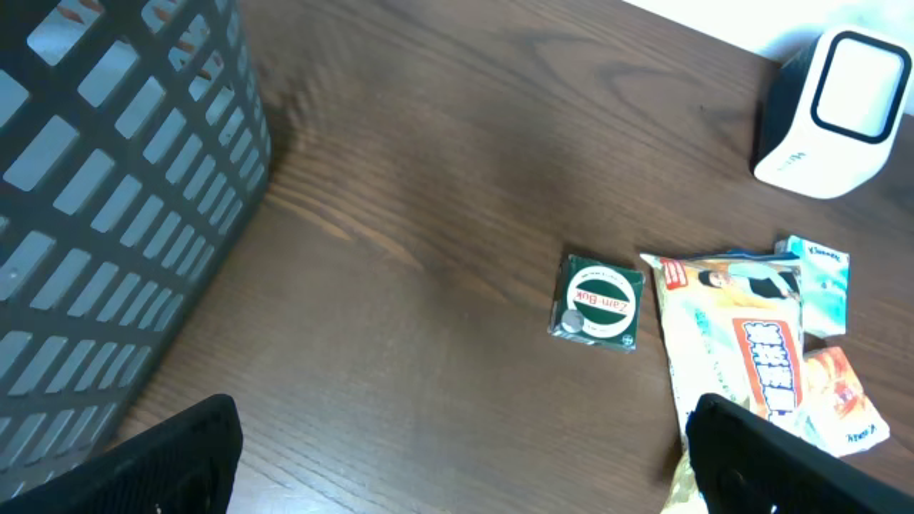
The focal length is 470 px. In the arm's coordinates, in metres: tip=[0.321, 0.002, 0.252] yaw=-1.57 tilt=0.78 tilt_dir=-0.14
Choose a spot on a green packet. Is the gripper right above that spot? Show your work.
Green packet: pixel (597, 287)
Spot straight below the gripper: (407, 411)
Gap right in the image ≈ 0.141 m
Gap up in the image ≈ 0.093 m
Image right, in the arm's axes = (cos(yaw), sin(yaw)) = (cos(-1.57), sin(-1.57)) = (0.001, -1.000)
Image up, in the arm's axes = (-sin(yaw), cos(yaw)) = (1.000, 0.001)
Move = gap right * image right + gap up * image up = 0.141 * (0.001, -1.000) + 0.093 * (1.000, 0.001) = (0.093, -0.141) m
Goal = tip + move = (0.321, 0.002) + (0.093, -0.141) = (0.414, -0.139) m
Distance to move = sqrt(0.093^2 + (-0.141)^2) = 0.169 m
Lined up (within 0.02 m)? 0.169 >= 0.02, so no
